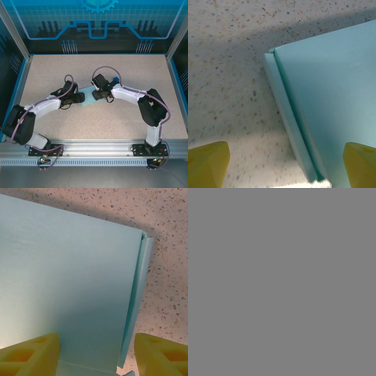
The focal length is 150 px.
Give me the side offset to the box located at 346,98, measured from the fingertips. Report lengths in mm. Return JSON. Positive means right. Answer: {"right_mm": 45}
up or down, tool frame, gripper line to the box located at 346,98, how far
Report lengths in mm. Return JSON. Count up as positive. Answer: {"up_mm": 18}
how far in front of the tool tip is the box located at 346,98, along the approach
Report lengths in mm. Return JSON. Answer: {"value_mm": 34}
